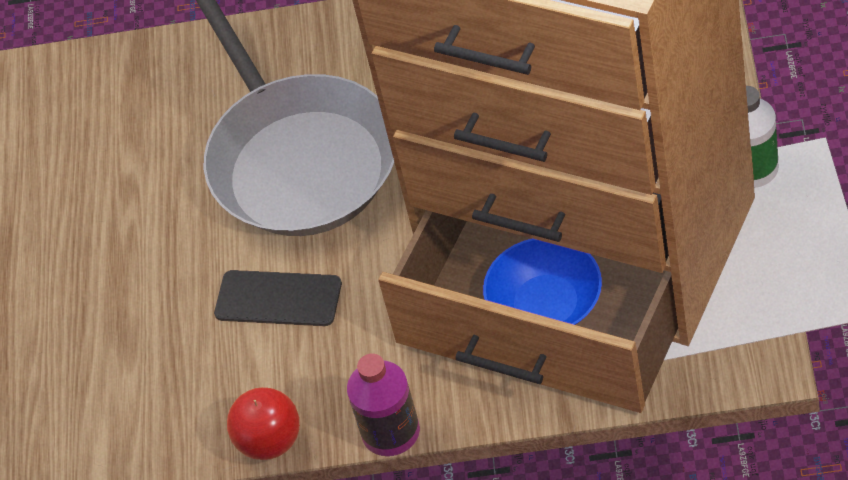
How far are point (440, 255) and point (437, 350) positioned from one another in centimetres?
12.4

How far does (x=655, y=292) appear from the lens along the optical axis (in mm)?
3041

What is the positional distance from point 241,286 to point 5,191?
0.360 meters

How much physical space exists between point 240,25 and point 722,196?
2.456 ft

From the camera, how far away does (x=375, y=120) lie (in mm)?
3245

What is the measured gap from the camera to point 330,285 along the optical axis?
10.254ft

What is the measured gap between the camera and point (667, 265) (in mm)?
2891

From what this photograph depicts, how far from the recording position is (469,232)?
10.277 feet

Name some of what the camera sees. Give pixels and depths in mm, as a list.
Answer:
- bottle (383, 406): 2905 mm
- bowl (544, 280): 3070 mm

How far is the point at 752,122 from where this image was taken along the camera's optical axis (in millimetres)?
3044

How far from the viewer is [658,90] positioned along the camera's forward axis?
2645 mm

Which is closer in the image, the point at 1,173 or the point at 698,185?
the point at 698,185

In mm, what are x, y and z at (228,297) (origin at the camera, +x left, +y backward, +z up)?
(232, -3137, -68)

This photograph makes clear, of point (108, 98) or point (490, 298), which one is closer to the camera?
point (490, 298)

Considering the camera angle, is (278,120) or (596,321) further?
(278,120)

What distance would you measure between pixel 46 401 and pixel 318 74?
53.3cm

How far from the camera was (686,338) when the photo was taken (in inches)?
117.88

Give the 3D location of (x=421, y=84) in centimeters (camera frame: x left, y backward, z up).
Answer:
(0.3, -278.4, 16.4)
